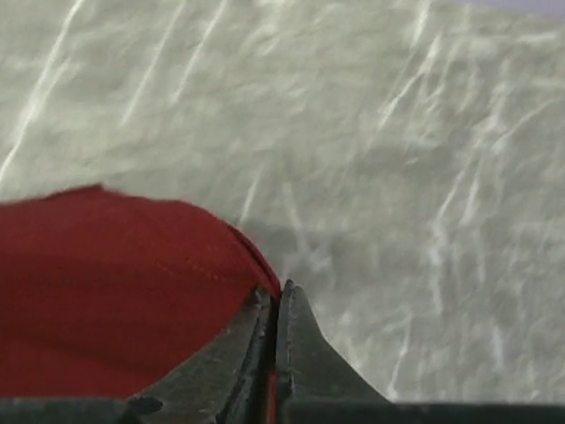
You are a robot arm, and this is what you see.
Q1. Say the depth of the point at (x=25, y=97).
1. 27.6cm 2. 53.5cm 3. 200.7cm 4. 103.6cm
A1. 1

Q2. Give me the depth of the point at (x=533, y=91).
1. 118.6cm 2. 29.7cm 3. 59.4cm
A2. 2

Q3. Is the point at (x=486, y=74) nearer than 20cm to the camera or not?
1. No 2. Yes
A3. 1

